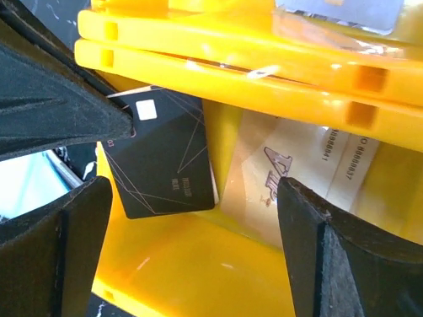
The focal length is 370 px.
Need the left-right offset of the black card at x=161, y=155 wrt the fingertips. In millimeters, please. The lateral offset of the black card at x=161, y=155 from the gripper fingertips is 17 millimeters left.
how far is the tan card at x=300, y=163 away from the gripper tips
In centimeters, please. Measured from the fingertips, the tan card at x=300, y=163 is 6.5 centimeters away.
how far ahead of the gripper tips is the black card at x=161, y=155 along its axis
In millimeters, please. Counting only the direction the gripper points, the black card at x=161, y=155 is ahead of the jaw tips by 36 millimeters.
